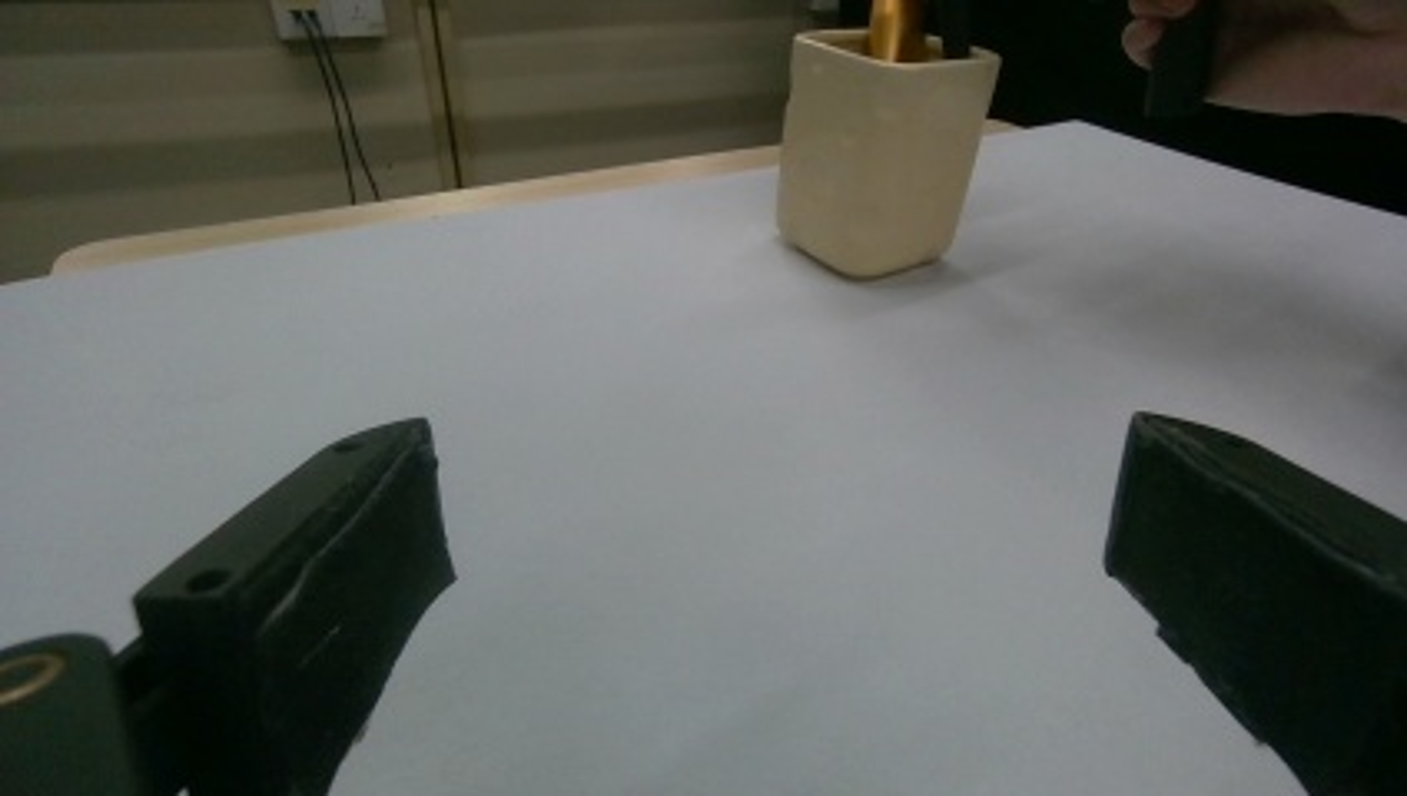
Along the camera's viewing axis, the cream square cup is 0.329 m out.
The cream square cup measures 0.096 m across.
